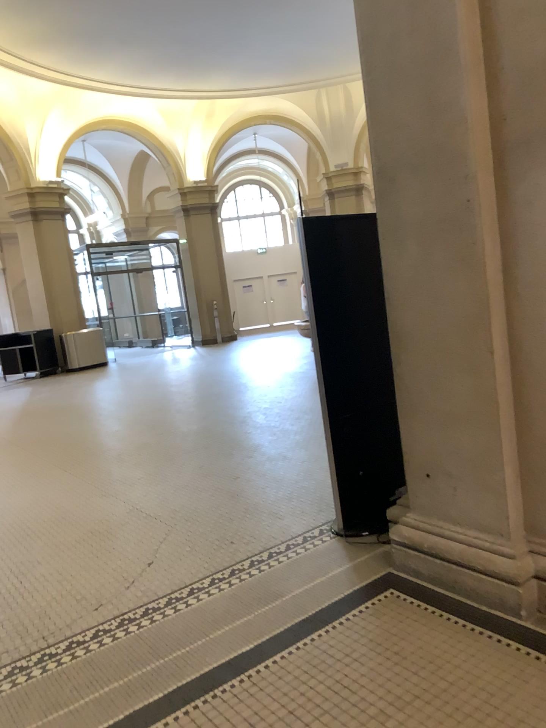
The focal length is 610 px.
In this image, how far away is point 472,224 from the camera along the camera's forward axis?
240 cm

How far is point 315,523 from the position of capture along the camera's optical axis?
3.74 metres

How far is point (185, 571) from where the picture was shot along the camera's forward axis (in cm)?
331

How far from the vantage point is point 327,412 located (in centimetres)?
340

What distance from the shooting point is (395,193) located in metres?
2.69

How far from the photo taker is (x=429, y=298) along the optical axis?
2.65 metres

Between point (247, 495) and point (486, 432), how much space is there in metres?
2.25

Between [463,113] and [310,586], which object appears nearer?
[463,113]

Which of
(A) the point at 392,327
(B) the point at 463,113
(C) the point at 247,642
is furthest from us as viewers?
(A) the point at 392,327

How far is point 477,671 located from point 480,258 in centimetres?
154

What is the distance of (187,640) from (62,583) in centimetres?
106

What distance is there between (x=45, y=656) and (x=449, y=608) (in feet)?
5.78

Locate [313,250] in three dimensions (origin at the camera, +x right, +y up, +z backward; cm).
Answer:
(21, 62, -336)

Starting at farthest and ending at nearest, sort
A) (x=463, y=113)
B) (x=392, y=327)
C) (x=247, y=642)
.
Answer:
1. (x=392, y=327)
2. (x=247, y=642)
3. (x=463, y=113)

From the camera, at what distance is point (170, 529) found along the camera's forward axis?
393cm

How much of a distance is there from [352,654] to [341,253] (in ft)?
6.68

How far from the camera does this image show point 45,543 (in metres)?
3.96

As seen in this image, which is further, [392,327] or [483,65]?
[392,327]

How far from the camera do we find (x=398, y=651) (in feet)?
7.74

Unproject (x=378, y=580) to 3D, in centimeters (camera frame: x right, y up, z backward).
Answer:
(50, -105, -293)

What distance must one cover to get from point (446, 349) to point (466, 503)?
2.25ft

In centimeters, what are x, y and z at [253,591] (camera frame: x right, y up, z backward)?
(-10, -113, -299)

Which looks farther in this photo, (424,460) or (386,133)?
(424,460)
